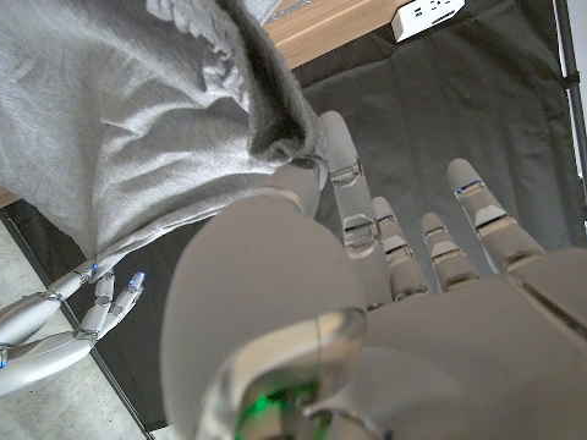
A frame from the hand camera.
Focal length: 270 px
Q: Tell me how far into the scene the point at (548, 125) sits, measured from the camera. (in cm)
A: Around 58.1 cm.
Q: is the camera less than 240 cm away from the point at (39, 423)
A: yes
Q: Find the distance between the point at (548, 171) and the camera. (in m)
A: Roughly 0.614 m.
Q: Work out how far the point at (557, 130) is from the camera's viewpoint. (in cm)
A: About 57.2 cm.
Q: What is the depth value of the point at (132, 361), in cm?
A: About 100.4 cm from the camera.
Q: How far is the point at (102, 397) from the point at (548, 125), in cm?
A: Around 162.4 cm, point to point.
